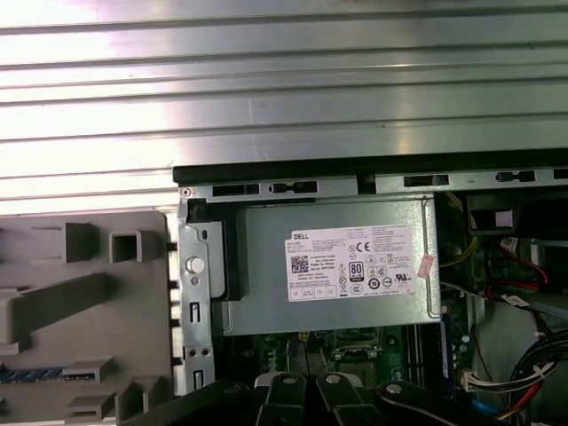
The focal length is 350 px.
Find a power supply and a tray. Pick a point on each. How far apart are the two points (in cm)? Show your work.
Power supply: pixel (328, 267), depth: about 21.3 cm
Tray: pixel (81, 303), depth: about 31.7 cm
Gap across the image: about 21.6 cm
Depth gap = 31.7 - 21.3 = 10.4 cm
Total distance = sqrt(gap across the image^2 + depth gap^2) = sqrt(21.6^2 + 10.4^2) = 24.0 cm
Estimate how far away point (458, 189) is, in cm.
20.7
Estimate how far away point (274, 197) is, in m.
0.204
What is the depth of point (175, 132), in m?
0.373
